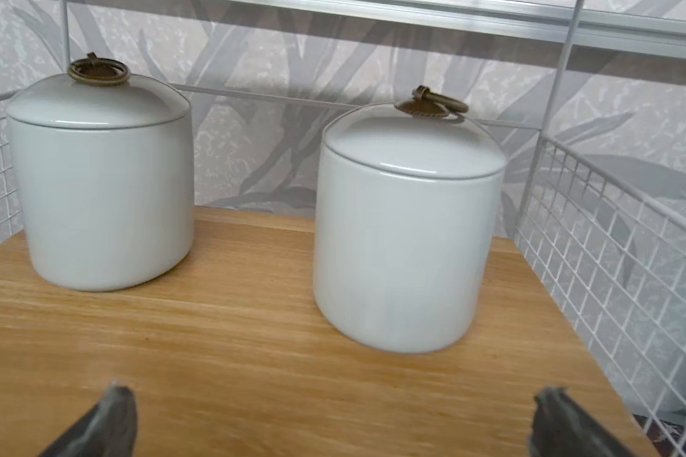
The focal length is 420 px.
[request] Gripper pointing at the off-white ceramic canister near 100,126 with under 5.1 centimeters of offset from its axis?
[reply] nope
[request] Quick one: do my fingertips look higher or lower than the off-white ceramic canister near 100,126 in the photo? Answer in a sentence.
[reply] The fingertips are lower in the photo.
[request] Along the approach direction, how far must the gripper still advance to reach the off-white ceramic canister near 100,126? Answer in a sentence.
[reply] Ignoring sideways offset, the off-white ceramic canister near 100,126 is ahead of the fingertips along the gripper's axis by 92 millimeters.
